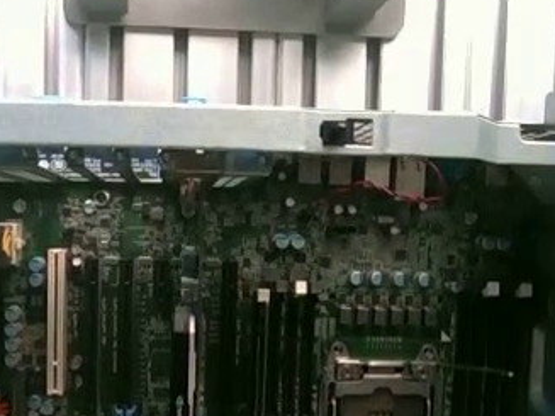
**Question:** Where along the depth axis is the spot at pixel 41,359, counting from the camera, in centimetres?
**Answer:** Somewhere near 38 centimetres.

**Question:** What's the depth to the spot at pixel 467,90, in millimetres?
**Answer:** Roughly 450 millimetres.

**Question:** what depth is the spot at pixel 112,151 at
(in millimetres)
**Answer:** 276 millimetres or so.

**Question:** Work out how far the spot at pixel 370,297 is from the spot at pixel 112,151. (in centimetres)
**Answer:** 20 centimetres

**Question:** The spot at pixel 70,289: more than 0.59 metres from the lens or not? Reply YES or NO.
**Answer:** NO

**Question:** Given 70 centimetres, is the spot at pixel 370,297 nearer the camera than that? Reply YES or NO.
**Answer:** YES

